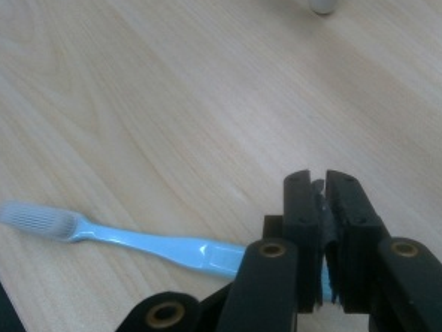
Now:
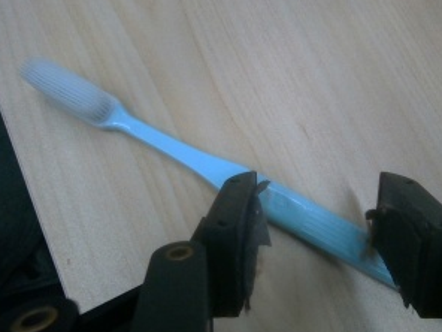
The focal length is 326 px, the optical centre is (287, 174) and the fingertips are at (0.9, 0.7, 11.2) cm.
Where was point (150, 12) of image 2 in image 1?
[96, 134]
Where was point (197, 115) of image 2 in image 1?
[151, 206]
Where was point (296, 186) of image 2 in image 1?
[247, 240]
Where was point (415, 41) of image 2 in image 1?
[318, 89]
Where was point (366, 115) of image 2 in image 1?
[293, 162]
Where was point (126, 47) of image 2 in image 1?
[80, 167]
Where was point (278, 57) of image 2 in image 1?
[208, 138]
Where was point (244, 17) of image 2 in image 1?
[172, 114]
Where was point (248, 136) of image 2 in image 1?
[197, 210]
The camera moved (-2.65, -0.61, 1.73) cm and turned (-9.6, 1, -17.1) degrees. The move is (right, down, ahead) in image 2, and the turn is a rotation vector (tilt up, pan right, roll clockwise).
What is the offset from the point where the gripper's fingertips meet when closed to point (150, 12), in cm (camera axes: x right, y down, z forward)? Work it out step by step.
Same point in image 1: (96, 134)
Lens distortion: small
Without the rotation = (96, 134) rotated by (9.6, -1, 17.1) degrees = (108, 17)
Disparity in x = 108 - 150 = -42 px
Pixels from centre = 108 - 287 = -179 px
Depth = (focal length * move right - pixels from centre * move ahead) / disparity = (326 * (-2.65) - (-179) * 1.73) / (-42) = (-863.9 - (-309.67)) / (-42) = -554.23 / (-42) = 13.2 cm
Right of the camera = (x - centre x) * depth / focal length = (150 - 287) * 13.2 / 326 = -5.5 cm
Down from the camera = (y - centre y) * depth / focal length = (12 - 174) * 13.2 / 326 = -6.6 cm
Offset = (right, down, depth) - fingertips = (-5.5, -6.6, 13.2) - (0.9, 0.7, 11.2) = (-6.4, -7.3, 2.0) cm
Between the fingers? no
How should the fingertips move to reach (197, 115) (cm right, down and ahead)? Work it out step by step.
Same point in image 1: (151, 206)
Lens distortion: small
Without the rotation = (151, 206) rotated by (9.6, -1, 17.1) degrees = (148, 109)
Disparity in x = 148 - 197 = -49 px
Pixels from centre = 148 - 287 = -139 px
Depth = (focal length * move right - pixels from centre * move ahead) / disparity = (326 * (-2.65) - (-139) * 1.73) / (-49) = (-863.9 - (-240.47)) / (-49) = -623.43 / (-49) = 12.7 cm
Right of the camera = (x - centre x) * depth / focal length = (197 - 287) * 12.7 / 326 = -3.5 cm
Down from the camera = (y - centre y) * depth / focal length = (115 - 174) * 12.7 / 326 = -2.3 cm
Offset = (right, down, depth) - fingertips = (-3.5, -2.3, 12.7) - (0.9, 0.7, 11.2) = (-4.4, -3.0, 1.5) cm
Between the fingers? no
